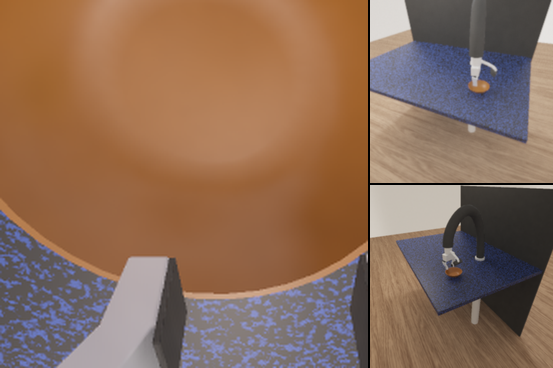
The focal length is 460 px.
how far away is the bowl @ (186,82) from the camera in this shot
Give it in millimetres. Just the number.
146
the depth at the point at (166,71) in millimetres? Just the number.
145
the depth at the point at (202,165) in millimetres? Just the number.
163
